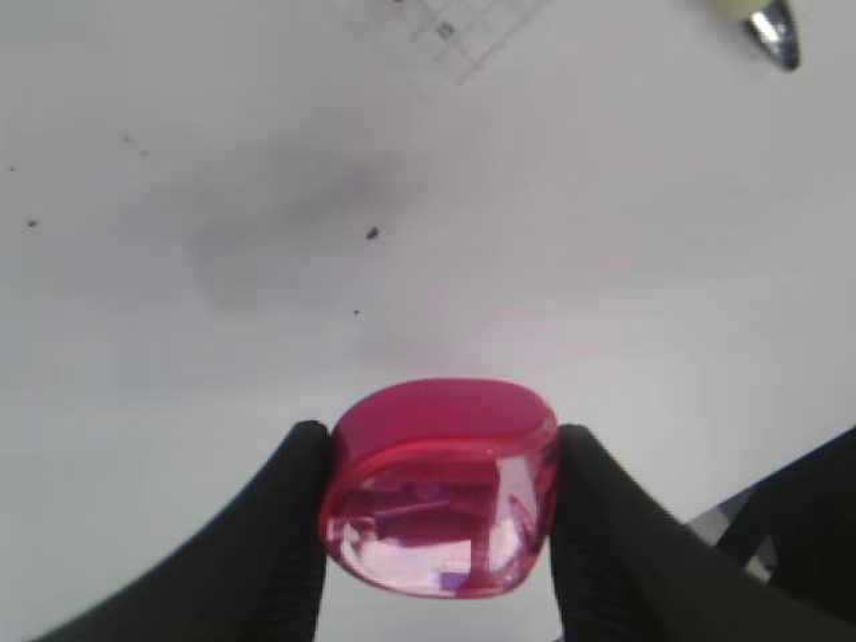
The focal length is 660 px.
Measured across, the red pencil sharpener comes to 3.6 cm.
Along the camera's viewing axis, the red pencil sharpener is 10.2 cm out.
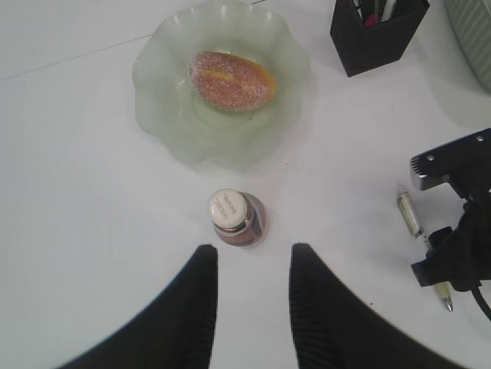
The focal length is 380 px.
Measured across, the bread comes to 6.6 cm.
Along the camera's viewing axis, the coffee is 31.0 cm out.
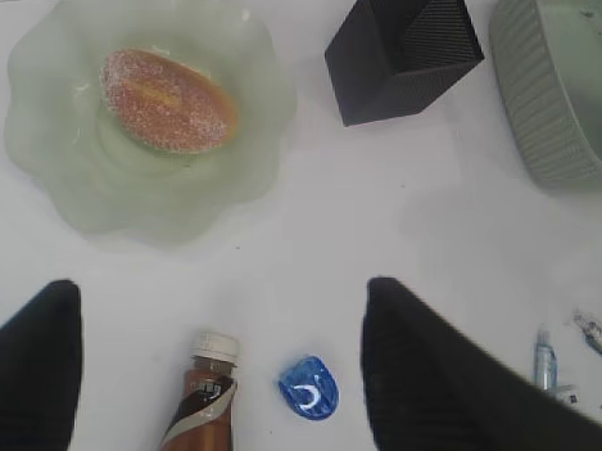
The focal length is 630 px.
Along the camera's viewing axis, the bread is 46.5 cm out.
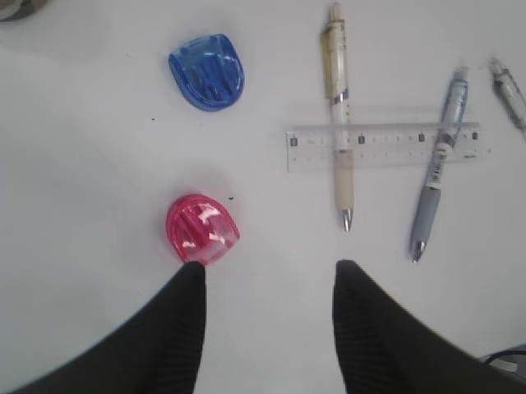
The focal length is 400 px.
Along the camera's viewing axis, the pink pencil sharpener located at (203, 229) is 22.8 cm out.
